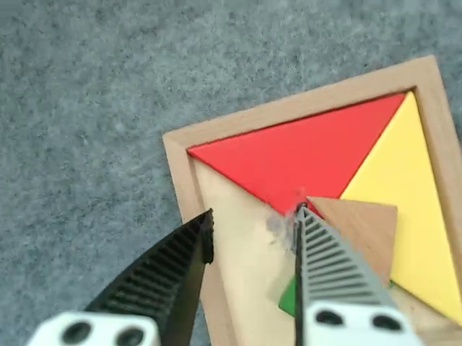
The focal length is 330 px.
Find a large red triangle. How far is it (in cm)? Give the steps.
Pixel: (286, 162)
Edge pixels: (295, 120), (315, 195)
Size in pixels = √((315 - 295)² + (195 - 120)²) = 78 px
Actual size ≈ 3.3 cm
Distance = focal length · actual size / size in pixels = 330 · 3.3 / 78 = 14.0 cm
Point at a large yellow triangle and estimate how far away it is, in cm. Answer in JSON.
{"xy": [395, 176], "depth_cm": 13.2}
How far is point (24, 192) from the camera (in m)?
0.177
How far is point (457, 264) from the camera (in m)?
0.130
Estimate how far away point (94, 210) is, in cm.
16.9
